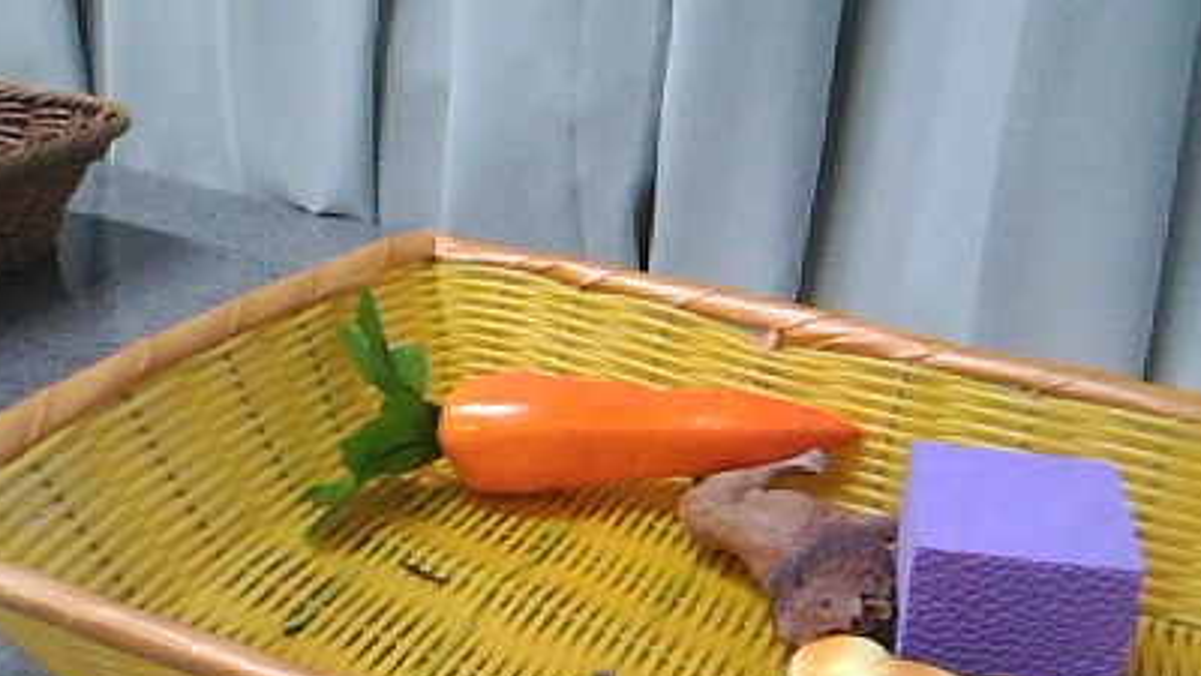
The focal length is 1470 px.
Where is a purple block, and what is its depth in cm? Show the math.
Position in the image: (1022, 563)
Edge pixels: (899, 559), (1138, 586)
Apparent span = √((1138 − 899)² + (586 − 559)²) = 241 px
True span ≈ 6.1 cm
Distance = focal length × true span / apparent span = 1470 × 6.1 / 241 = 37.2 cm
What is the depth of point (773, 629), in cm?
44.7
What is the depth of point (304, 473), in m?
0.48
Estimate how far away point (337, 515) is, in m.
0.48
